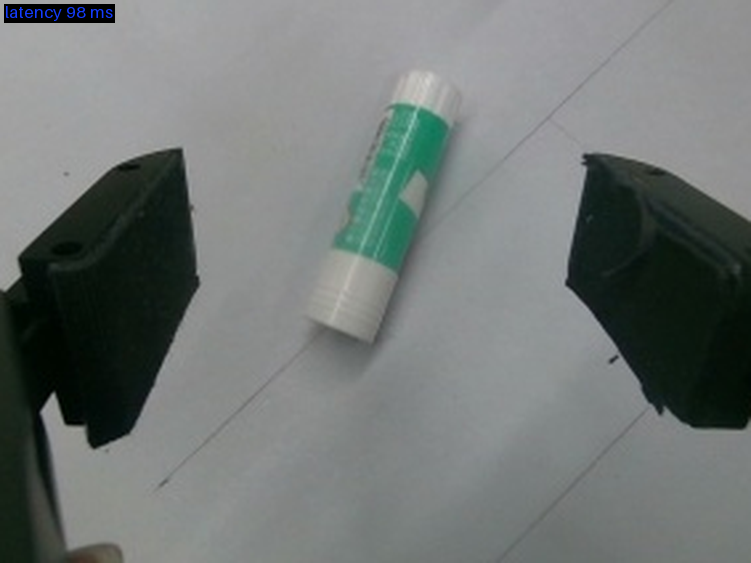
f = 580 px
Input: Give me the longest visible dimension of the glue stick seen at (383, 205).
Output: Roughly 3.7 inches.
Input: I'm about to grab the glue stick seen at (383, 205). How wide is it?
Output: Probably around 1.0 inches.
